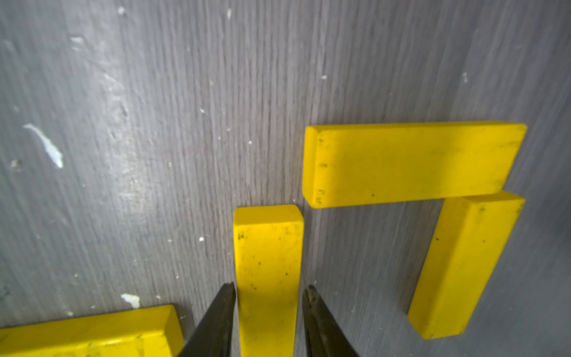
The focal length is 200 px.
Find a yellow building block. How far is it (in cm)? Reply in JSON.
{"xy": [476, 221], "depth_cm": 9.2}
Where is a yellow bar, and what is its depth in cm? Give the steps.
Position in the image: (268, 228)
Edges: (236, 280), (299, 280)
Size in pixels = 299 - 236 = 63 px
Real size ≈ 2.6 cm
Distance = focal length × real size / size in pixels = 200 × 2.6 / 63 = 8.3 cm
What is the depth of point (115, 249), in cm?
8.9
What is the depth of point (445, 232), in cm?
10.1
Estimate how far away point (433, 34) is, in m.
0.08
